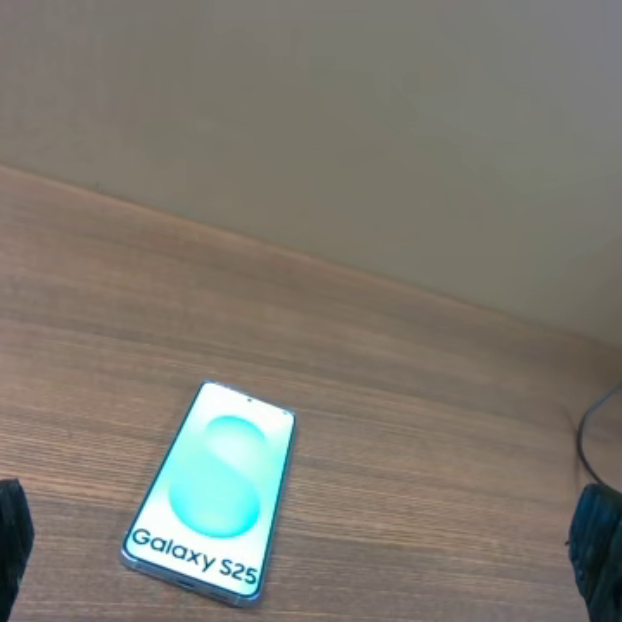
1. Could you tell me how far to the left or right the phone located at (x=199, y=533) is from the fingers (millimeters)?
I'd say 55 millimeters left.
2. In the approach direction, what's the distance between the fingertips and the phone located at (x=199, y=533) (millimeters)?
134 millimeters from the fingertips.
